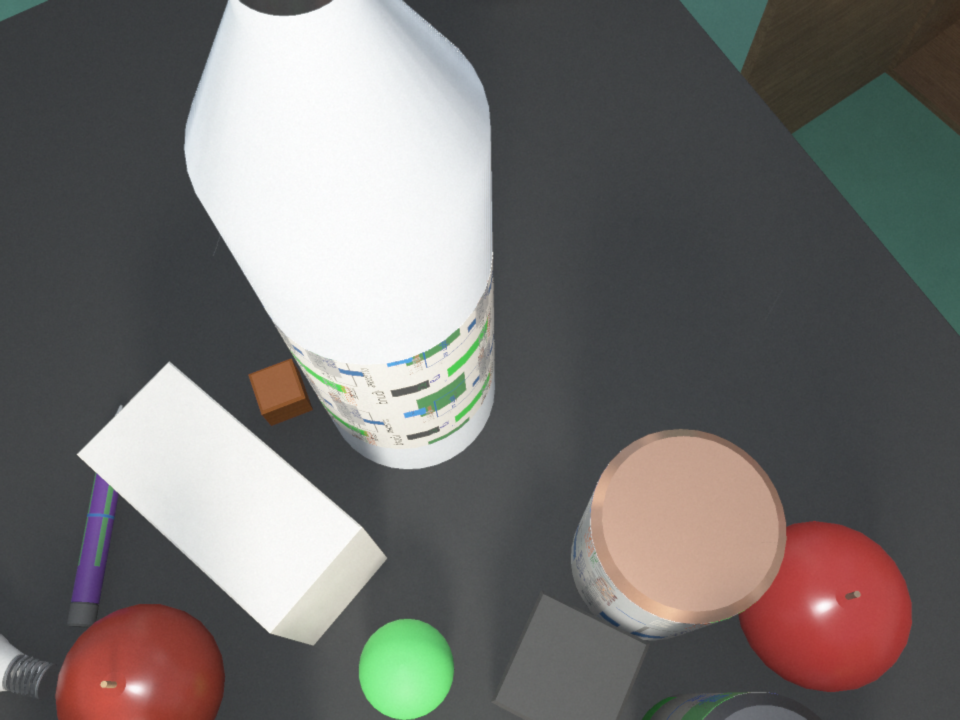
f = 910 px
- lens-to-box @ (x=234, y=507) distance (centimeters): 36.8
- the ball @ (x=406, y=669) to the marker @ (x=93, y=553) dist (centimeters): 16.8
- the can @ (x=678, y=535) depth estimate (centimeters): 34.0
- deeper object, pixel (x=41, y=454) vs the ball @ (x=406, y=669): pixel (x=41, y=454)
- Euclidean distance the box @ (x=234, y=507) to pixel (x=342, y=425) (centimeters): 7.1
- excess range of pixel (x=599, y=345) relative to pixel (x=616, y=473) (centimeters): 13.6
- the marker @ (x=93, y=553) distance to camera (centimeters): 44.0
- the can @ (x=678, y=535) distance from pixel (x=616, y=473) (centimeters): 3.2
